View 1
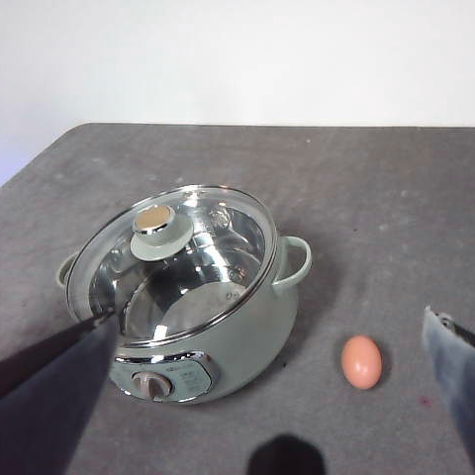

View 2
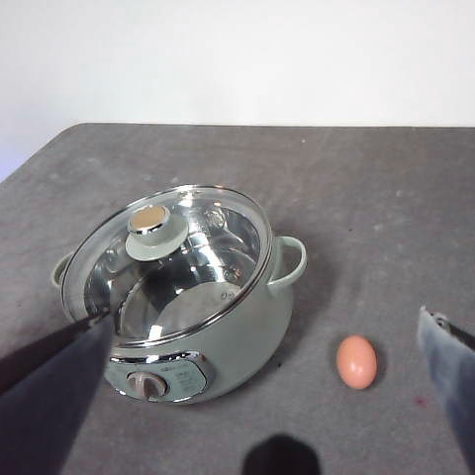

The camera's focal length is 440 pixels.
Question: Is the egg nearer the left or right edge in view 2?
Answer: Right.

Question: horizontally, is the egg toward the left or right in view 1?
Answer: Right.

